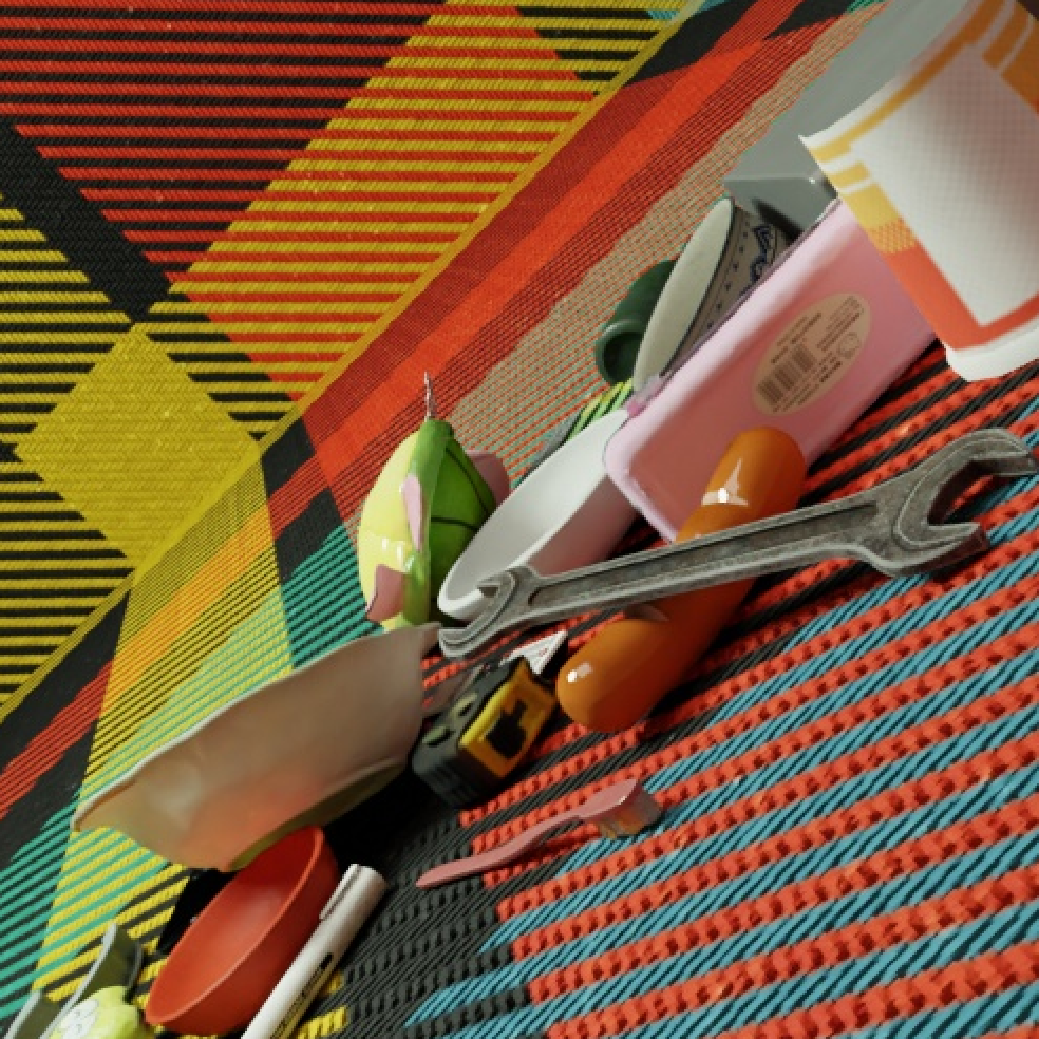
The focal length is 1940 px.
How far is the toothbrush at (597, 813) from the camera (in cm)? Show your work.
Opposite edges: (417, 887), (656, 798)
Physical size parallel to the image plane ≈ 10.4 cm
Apparent size = √((656 - 417)² + (887 - 798)²) = 255 px
Distance = focal length · physical size / apparent size = 1940 · 10.4 / 255 = 79.1 cm
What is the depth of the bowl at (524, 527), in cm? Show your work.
Opposite edges: (438, 596), (627, 418)
Physical size parallel to the image plane ≈ 14.0 cm
Apparent size = √((627 - 438)² + (596 - 418)²) = 260 px
Distance = focal length · physical size / apparent size = 1940 · 14.0 / 260 = 104.5 cm
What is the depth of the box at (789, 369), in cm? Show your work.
Opposite edges: (886, 266), (643, 518)
Physical size parallel to the image plane ≈ 15.9 cm
Apparent size = √((886 - 643)² + (518 - 266)²) = 350 px
Distance = focal length · physical size / apparent size = 1940 · 15.9 / 350 = 88.1 cm
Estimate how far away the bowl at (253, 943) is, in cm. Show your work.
Opposite edges: (320, 828), (174, 1032)
Physical size parallel to the image plane ≈ 12.0 cm
Apparent size = √((320 - 174)² + (1032 - 828)²) = 251 px
Distance = focal length · physical size / apparent size = 1940 · 12.0 / 251 = 92.7 cm
